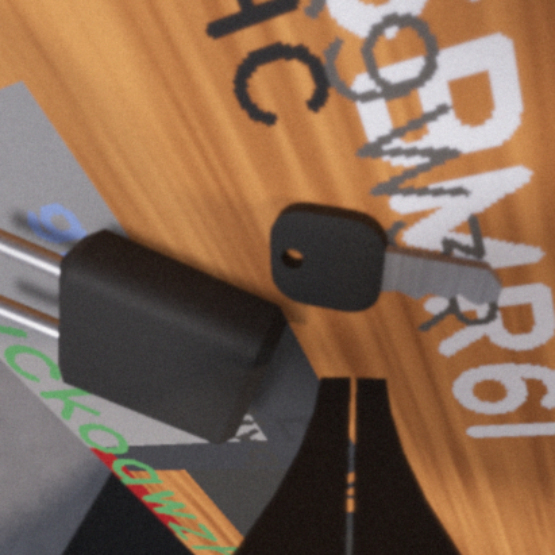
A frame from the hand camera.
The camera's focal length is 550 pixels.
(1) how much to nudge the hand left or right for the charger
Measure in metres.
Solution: 0.037 m left
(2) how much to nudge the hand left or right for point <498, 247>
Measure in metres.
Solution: 0.023 m right
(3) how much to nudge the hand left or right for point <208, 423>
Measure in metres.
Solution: 0.030 m left
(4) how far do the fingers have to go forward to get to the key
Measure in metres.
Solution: Approximately 0.010 m
